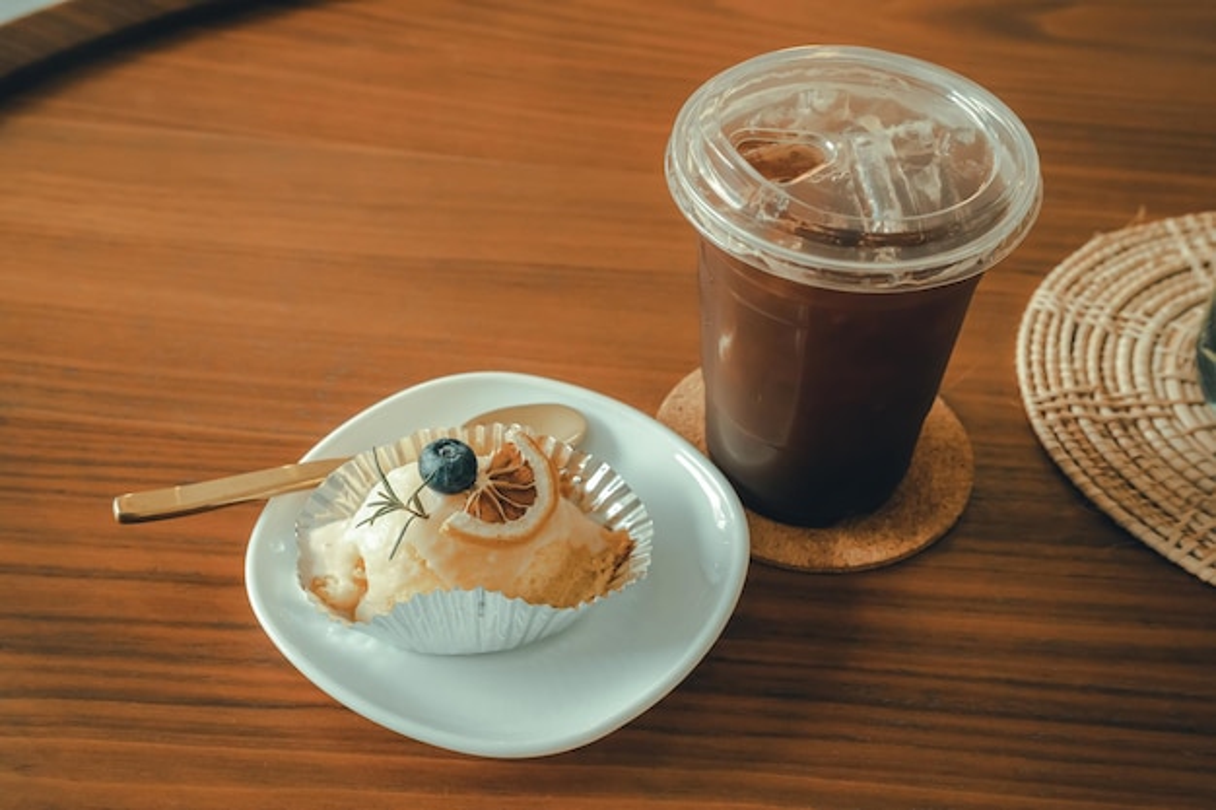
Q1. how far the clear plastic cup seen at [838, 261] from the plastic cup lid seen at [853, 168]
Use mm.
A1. 34 millimetres.

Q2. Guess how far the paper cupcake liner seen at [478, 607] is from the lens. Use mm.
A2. 492 millimetres.

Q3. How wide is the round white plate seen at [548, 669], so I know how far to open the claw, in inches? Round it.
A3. 5 inches.

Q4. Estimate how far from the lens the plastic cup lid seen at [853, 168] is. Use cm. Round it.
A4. 50 centimetres.

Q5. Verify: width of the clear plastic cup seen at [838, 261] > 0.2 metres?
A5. No.

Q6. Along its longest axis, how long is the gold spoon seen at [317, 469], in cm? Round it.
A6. 14 centimetres.

